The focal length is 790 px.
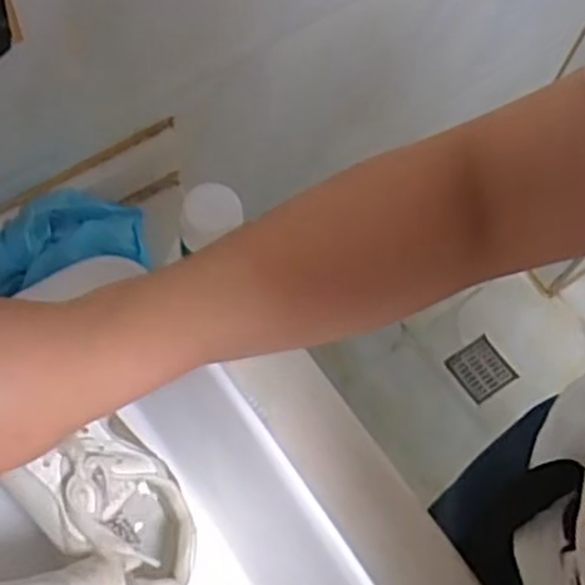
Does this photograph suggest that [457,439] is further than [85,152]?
Yes

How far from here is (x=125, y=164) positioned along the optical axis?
690 mm

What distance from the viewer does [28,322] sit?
332 mm

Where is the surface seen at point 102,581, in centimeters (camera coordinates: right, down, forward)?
(-10.2, 15.5, 42.3)

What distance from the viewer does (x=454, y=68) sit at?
95.3 centimetres

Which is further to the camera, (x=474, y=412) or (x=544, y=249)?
(x=474, y=412)

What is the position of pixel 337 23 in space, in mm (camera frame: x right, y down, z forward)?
(42, -250, 726)

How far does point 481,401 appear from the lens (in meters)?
1.435

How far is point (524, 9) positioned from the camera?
95.0cm

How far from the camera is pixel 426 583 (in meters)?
0.617

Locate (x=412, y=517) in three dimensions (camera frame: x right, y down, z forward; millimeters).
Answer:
(97, 181, 645)

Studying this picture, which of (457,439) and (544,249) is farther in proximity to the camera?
(457,439)

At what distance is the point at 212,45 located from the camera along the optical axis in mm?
638

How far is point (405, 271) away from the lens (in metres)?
0.400

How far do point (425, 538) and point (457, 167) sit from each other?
1.175 ft

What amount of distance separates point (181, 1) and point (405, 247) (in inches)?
11.67

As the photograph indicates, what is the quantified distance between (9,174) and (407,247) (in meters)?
0.353

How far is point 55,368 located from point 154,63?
0.355 m

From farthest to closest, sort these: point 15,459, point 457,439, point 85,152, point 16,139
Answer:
point 457,439 → point 85,152 → point 16,139 → point 15,459

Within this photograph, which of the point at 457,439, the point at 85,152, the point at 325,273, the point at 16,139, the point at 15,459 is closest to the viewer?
the point at 15,459

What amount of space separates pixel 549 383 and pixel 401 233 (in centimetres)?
112.7

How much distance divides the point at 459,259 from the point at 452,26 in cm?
55.3

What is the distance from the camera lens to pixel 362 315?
0.406 meters
